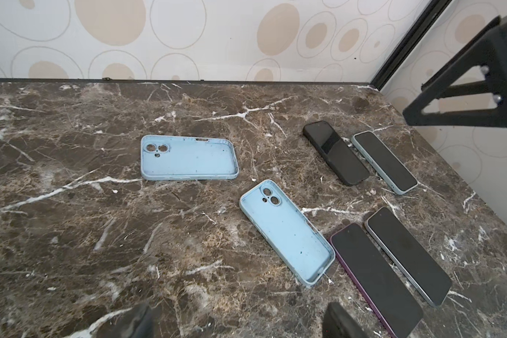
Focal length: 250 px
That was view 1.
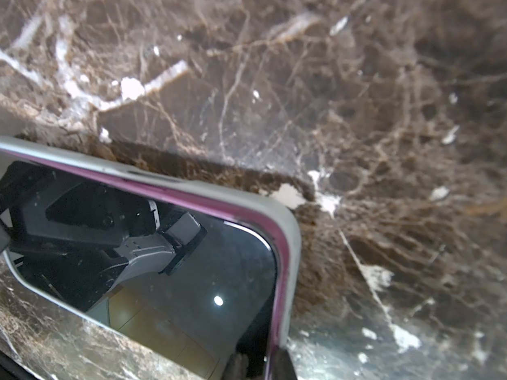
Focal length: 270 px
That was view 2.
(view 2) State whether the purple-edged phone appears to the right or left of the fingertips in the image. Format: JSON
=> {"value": "left"}
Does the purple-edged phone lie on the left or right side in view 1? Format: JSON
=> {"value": "right"}
